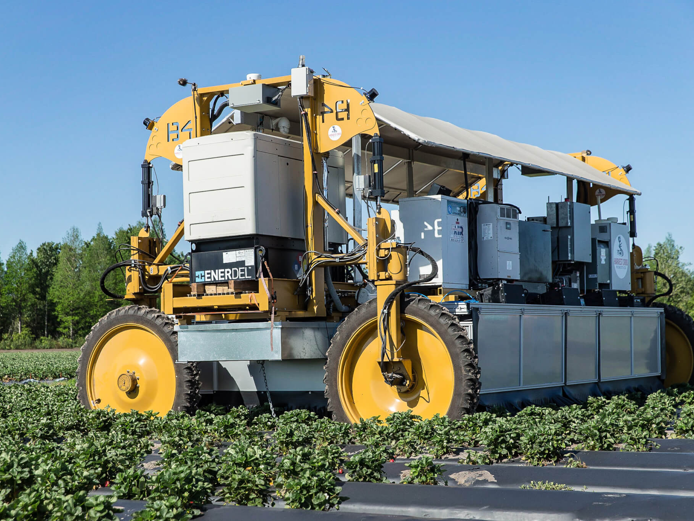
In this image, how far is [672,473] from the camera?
5.71 meters

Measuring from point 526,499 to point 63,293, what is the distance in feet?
238

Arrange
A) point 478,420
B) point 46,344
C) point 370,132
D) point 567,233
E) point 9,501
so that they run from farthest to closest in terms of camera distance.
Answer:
point 46,344 → point 567,233 → point 370,132 → point 478,420 → point 9,501

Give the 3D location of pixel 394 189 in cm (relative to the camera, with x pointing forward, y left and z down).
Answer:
(1422, -84, -126)

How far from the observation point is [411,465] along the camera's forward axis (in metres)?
5.76

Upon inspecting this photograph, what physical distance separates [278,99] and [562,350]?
505 centimetres

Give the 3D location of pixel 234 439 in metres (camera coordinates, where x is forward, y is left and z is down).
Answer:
(8.15, 1.15, 1.82)

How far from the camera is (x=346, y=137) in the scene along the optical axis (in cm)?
938

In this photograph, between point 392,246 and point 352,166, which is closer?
point 392,246

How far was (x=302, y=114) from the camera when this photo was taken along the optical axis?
375 inches

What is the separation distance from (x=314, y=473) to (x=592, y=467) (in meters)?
2.51

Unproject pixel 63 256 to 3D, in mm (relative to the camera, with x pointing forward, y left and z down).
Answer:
(76561, 27309, -424)

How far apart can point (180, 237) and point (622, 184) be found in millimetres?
8226

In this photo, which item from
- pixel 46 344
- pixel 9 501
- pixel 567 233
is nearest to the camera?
pixel 9 501

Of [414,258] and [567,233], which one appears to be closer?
[414,258]

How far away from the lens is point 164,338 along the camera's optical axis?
32.8ft

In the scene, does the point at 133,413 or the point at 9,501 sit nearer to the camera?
the point at 9,501

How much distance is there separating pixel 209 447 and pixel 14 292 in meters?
74.6

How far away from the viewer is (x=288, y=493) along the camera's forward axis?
5.09 metres

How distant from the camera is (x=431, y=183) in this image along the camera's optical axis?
47.8 feet

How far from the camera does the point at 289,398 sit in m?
10.1

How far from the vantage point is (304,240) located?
9759 millimetres

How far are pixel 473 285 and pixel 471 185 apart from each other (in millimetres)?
3922
